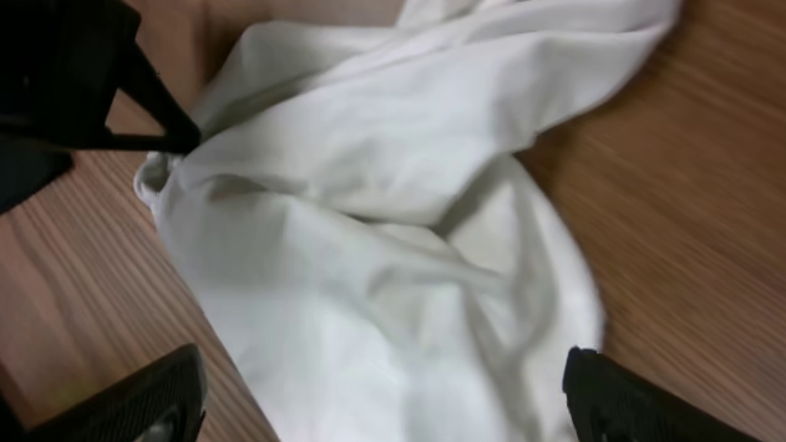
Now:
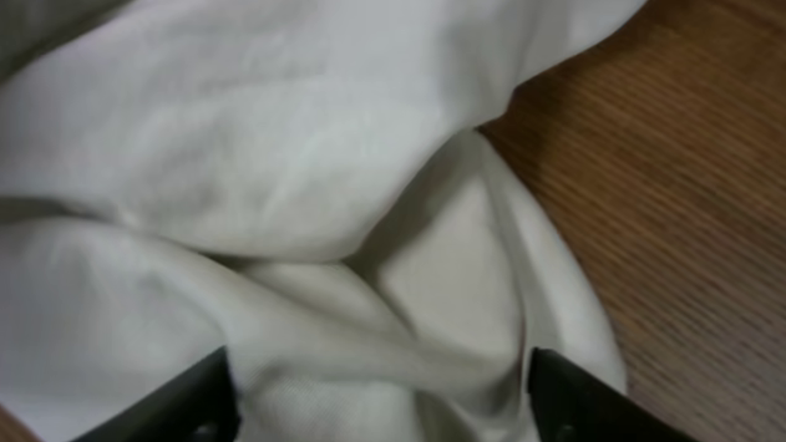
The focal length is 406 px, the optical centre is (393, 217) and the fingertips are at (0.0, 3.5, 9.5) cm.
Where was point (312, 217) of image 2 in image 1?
[411, 195]
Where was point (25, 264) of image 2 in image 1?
[254, 215]
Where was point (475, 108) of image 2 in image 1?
[509, 142]
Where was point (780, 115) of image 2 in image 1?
[711, 156]
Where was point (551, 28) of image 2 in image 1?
[561, 99]
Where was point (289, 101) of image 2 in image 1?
[404, 134]
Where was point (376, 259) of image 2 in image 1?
[446, 228]
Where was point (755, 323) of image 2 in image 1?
[698, 293]
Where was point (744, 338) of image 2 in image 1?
[689, 300]
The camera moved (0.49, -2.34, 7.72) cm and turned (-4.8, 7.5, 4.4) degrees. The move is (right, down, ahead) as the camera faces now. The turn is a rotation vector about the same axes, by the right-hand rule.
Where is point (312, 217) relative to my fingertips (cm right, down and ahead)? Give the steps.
Match in image 1: (411, 195)
Lens distortion: small
Without the rotation = (411, 195) rotated by (4.8, -7.5, -4.4) degrees = (355, 161)
Shift in y = 161 - 217 = -56 px
Pixels from centre = 161 - 217 = -56 px
Depth = (focal length * move down - pixels from centre * move ahead) / shift = (406 * (-2.34) - (-56) * 7.72) / (-56) = (-950.04 - (-432.32)) / (-56) = -517.72 / (-56) = 9.2 cm
Right of the camera = (x - centre x) * depth / focal length = (312 - 393) * 9.2 / 406 = -1.8 cm
Down from the camera = (y - centre y) * depth / focal length = (217 - 217) * 9.2 / 406 = 0.0 cm
Offset = (right, down, depth) - fingertips = (-1.8, 0.0, 9.2) - (0.0, 3.5, 9.5) = (-1.8, -3.5, -0.3) cm
Would the fingertips close on that exact spot? no
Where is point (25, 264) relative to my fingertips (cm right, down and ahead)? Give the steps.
Match in image 1: (254, 215)
Lens distortion: small
Without the rotation = (254, 215) rotated by (4.8, -7.5, -4.4) degrees = (190, 193)
Shift in x = 190 - 25 = 165 px
Pixels from centre = 190 - 393 = -203 px
Depth = (focal length * move right - pixels from centre * move ahead) / shift = (406 * 0.49 - (-203) * 7.72) / 165 = (198.94 - (-1567.16)) / 165 = 1766.1 / 165 = 10.7 cm
Right of the camera = (x - centre x) * depth / focal length = (25 - 393) * 10.7 / 406 = -9.7 cm
Down from the camera = (y - centre y) * depth / focal length = (264 - 217) * 10.7 / 406 = 1.2 cm
Offset = (right, down, depth) - fingertips = (-9.7, 1.2, 10.7) - (0.0, 3.5, 9.5) = (-9.7, -2.3, 1.2) cm
Would the fingertips close on that exact spot? no
